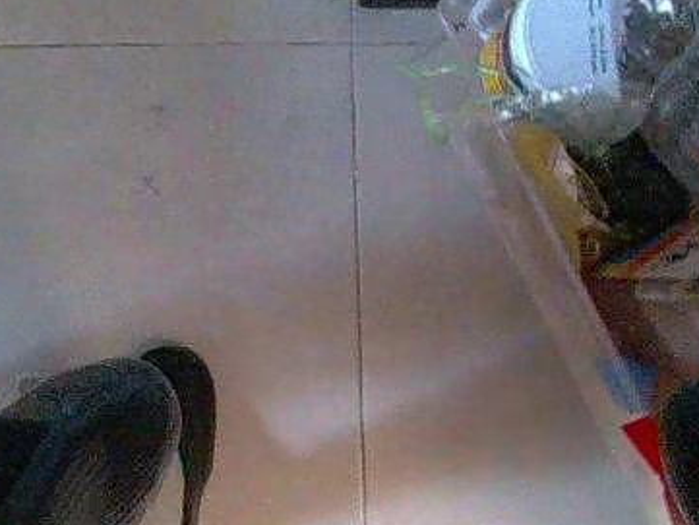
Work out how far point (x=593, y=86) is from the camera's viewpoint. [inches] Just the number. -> 16.4
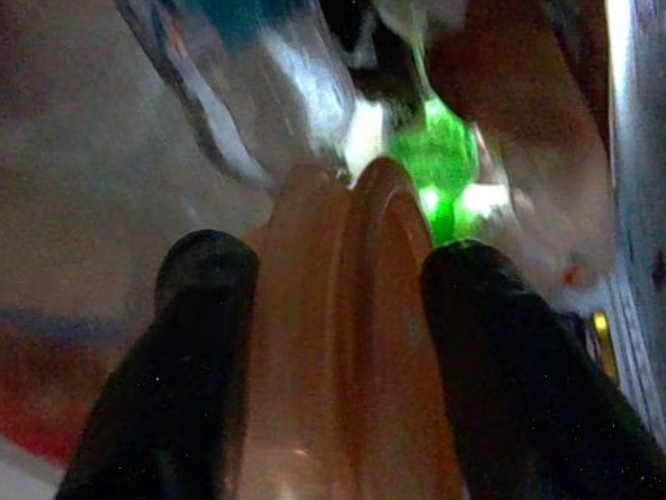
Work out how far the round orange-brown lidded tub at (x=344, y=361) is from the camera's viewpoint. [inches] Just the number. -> 3.6
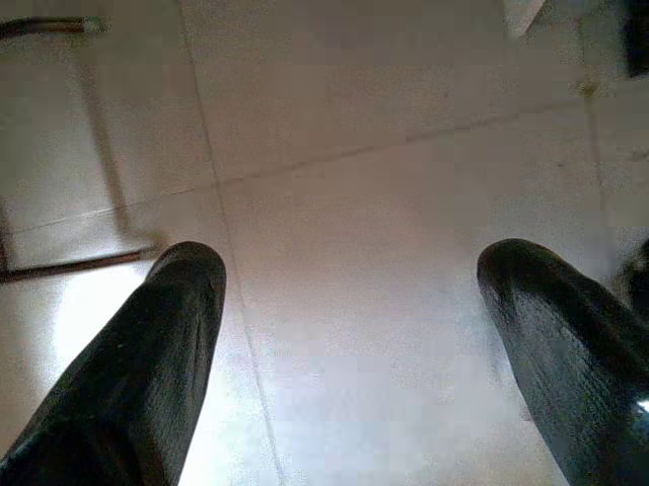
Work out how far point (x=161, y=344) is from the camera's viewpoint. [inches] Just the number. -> 2.5
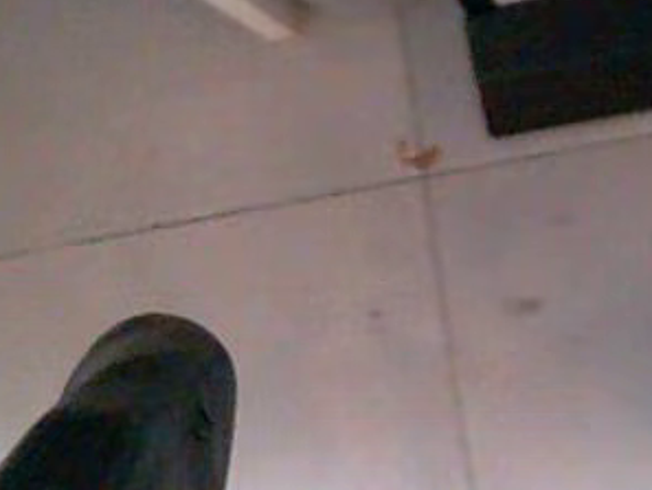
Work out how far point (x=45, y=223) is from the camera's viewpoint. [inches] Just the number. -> 25.2
